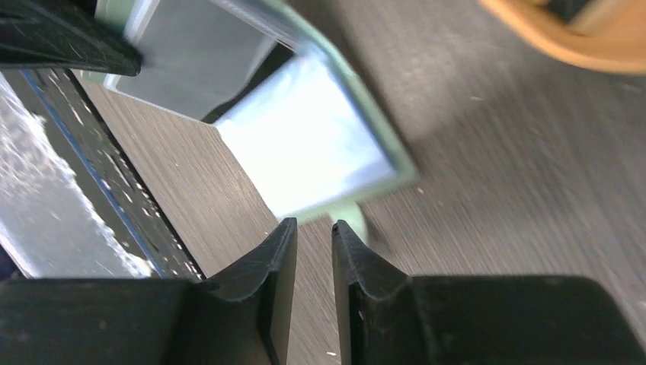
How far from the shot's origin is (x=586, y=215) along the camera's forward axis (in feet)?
0.44

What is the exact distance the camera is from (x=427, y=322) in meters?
0.03

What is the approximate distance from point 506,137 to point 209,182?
197 mm

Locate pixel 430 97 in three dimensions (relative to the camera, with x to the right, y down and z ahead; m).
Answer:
(0.050, -0.040, 0.148)

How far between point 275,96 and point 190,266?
0.21 meters

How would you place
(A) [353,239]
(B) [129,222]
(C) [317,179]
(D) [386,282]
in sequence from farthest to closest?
(B) [129,222], (C) [317,179], (A) [353,239], (D) [386,282]

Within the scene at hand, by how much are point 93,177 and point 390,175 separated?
31.5 cm

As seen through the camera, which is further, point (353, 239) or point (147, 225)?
point (147, 225)

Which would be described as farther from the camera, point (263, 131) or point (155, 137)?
point (155, 137)

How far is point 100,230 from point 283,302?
371mm

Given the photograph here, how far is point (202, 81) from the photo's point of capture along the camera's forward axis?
0.16 meters

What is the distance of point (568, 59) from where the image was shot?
3.33 inches

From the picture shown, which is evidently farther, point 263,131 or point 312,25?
point 263,131

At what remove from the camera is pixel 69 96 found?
0.30 m

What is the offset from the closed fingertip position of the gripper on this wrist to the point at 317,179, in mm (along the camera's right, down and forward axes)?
(2, -22, 35)

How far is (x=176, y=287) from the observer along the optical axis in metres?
0.03

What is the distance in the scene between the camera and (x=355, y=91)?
15.9cm

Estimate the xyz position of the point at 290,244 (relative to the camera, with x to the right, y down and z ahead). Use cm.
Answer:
(-1.0, 2.0, 11.4)

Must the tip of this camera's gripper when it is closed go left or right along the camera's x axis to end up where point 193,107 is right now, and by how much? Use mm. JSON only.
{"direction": "left", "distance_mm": 65}

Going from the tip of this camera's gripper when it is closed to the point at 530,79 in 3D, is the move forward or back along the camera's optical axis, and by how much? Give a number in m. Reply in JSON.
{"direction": "back", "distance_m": 0.023}

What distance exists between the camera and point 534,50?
0.402 ft

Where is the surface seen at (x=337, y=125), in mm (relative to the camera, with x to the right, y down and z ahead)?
(9, -30, 163)

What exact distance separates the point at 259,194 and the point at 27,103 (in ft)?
0.98

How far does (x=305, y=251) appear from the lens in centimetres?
22.7

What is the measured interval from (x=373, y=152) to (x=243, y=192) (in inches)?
4.37

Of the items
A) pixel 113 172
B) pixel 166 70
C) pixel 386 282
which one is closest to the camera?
pixel 386 282

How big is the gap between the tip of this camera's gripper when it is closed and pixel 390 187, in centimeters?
5.1
